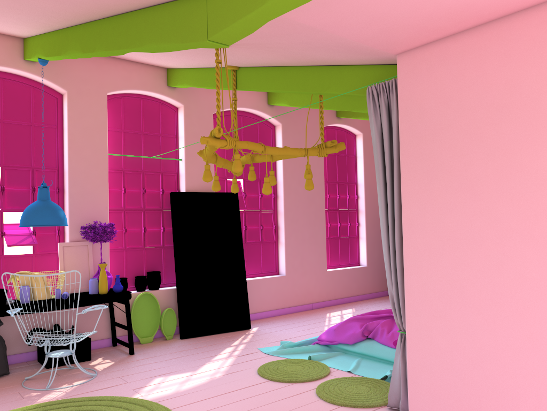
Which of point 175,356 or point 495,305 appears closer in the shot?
point 495,305

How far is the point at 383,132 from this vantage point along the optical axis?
12.7ft

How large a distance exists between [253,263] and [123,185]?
108 inches

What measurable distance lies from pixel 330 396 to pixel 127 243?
404 cm

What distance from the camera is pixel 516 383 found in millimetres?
2979

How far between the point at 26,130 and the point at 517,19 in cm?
585

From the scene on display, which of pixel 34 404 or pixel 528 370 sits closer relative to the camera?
pixel 528 370

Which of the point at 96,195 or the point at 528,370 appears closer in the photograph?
the point at 528,370

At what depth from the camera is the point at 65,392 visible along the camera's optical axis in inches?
189

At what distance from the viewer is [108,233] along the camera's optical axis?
630cm

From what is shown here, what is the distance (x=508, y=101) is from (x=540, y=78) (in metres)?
0.22

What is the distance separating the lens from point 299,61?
4.75m

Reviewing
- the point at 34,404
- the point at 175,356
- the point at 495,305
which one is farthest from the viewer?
the point at 175,356

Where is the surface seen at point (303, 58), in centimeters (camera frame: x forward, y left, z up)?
(448, -28, 144)

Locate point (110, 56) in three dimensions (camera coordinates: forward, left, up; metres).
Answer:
(6.84, 2.35, 2.22)

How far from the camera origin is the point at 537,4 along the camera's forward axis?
2.87 metres

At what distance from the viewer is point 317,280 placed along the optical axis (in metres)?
9.28

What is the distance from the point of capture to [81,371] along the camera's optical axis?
5487 mm

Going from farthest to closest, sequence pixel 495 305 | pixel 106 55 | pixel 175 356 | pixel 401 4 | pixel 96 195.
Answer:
pixel 96 195, pixel 175 356, pixel 106 55, pixel 495 305, pixel 401 4

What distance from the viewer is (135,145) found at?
7.26 metres

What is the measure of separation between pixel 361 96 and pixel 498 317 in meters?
4.55

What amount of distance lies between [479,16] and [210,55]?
9.97 ft

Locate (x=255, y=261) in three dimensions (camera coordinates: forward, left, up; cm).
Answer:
(862, 33, -92)
